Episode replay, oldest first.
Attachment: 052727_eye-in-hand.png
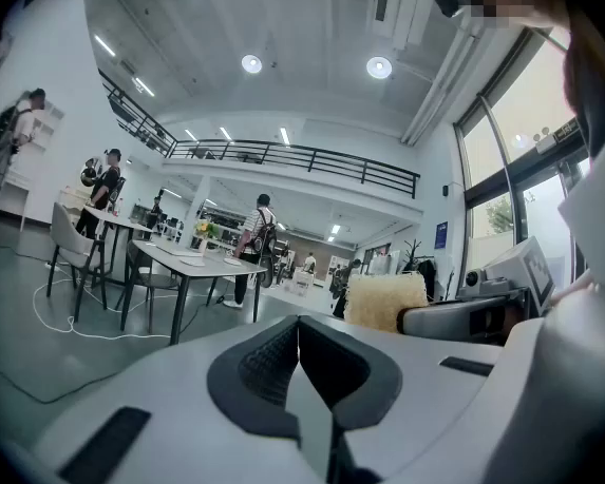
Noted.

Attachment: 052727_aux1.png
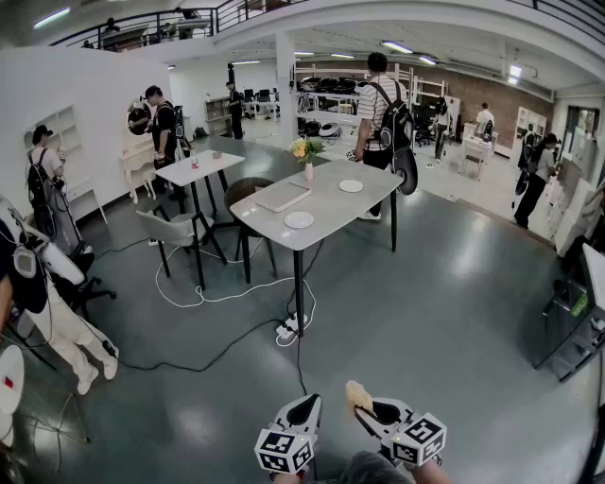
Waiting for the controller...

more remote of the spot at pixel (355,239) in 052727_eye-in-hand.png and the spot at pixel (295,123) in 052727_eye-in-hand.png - the spot at pixel (355,239) in 052727_eye-in-hand.png
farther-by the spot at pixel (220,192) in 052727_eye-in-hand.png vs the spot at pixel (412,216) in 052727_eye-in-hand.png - 1.46 meters
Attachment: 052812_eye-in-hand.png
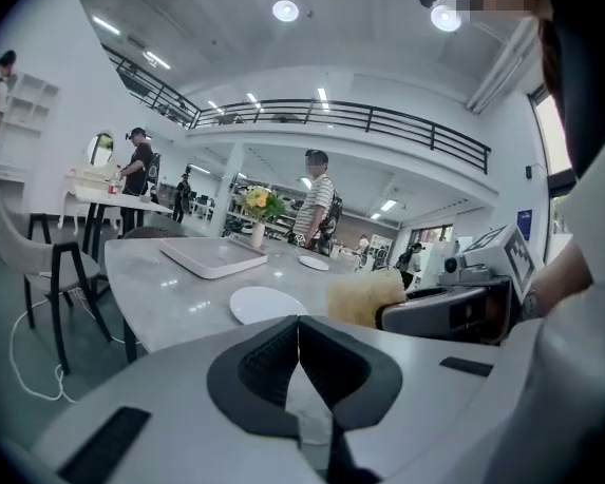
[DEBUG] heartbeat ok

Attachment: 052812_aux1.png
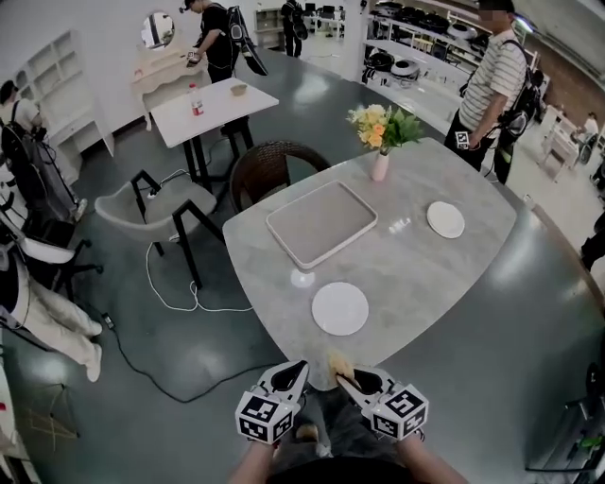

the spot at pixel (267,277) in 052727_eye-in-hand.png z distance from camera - 2.12 meters
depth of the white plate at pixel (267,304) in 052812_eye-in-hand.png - 0.30 meters
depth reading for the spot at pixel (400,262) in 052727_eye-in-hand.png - 3.08 meters
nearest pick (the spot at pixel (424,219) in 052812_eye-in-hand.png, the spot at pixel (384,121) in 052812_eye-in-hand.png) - the spot at pixel (384,121) in 052812_eye-in-hand.png
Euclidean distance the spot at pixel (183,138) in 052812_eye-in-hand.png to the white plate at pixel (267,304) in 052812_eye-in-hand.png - 5.92 meters
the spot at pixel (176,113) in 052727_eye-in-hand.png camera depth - 3.66 meters
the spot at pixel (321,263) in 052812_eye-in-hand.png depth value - 0.84 meters
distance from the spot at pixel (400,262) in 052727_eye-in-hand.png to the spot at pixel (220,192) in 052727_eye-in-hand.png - 5.27 meters
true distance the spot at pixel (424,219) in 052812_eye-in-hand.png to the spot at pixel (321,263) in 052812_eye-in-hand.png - 5.20 meters
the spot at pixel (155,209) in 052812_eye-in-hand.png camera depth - 0.95 meters
